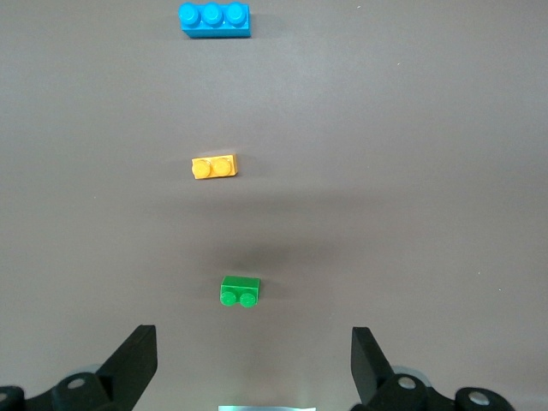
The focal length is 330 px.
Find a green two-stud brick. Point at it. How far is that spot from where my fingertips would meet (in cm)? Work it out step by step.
Where the fingertips would meet: pixel (255, 334), depth: about 16.4 cm
Green two-stud brick: pixel (241, 292), depth: about 55.1 cm
Ahead = object depth - fingertip depth = 55.1 - 16.4 = 38.7 cm
Right of the fingertips: about -4.9 cm
Down from the fingertips: about 7.6 cm
Straight-line distance = sqrt(ahead^2 + right^2 + down^2) = sqrt(38.7^2 + (-4.9)^2 + 7.6^2) = 39.7 cm
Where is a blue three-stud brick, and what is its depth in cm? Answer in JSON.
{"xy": [215, 17], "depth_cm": 43.6}
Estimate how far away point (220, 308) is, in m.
0.609
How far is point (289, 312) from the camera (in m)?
0.609
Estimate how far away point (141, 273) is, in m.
0.592
